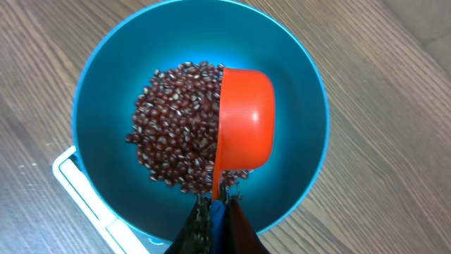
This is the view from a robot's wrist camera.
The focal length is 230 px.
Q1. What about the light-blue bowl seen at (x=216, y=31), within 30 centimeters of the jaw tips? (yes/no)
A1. Yes

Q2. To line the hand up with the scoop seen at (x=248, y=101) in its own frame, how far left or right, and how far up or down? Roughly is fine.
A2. Move 1 centimeter right and 3 centimeters up.

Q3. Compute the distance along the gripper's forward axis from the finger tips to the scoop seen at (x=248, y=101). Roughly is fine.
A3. Still 4 centimeters.

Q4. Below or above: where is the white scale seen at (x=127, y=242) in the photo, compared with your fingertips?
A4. In the photo, the white scale seen at (x=127, y=242) is below the fingertips.

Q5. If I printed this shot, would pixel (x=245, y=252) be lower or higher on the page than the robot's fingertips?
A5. Pixel (x=245, y=252) is lower in the shot.

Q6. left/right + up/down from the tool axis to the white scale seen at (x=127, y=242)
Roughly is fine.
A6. It needs 9 centimeters left and 11 centimeters down.

